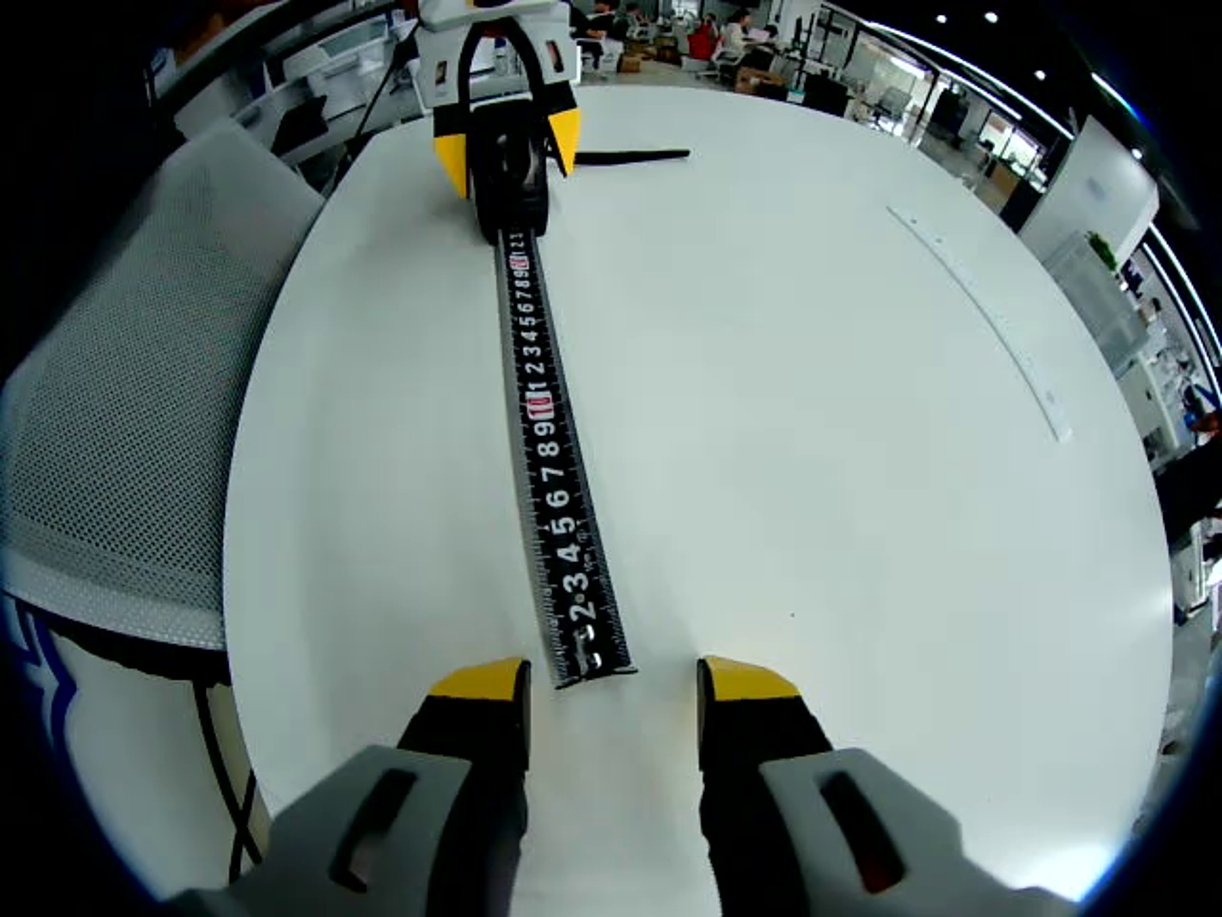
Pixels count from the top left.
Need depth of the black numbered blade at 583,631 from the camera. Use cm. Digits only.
11.9

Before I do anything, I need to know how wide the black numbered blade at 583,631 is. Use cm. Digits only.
2.3

